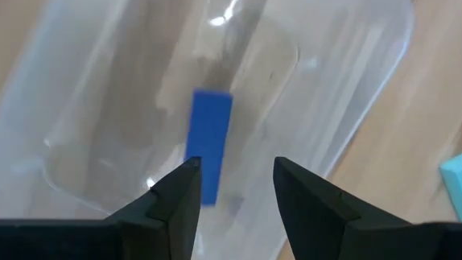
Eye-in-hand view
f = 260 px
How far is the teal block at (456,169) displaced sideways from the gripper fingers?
right: 17.9 centimeters
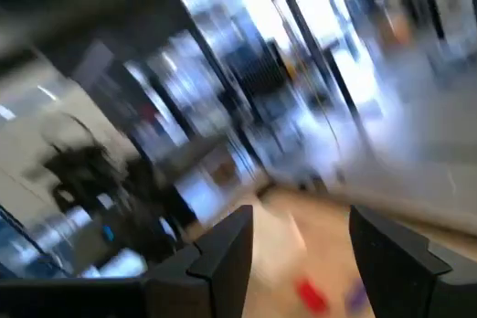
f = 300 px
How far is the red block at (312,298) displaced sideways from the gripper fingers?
right: 4.5 centimeters
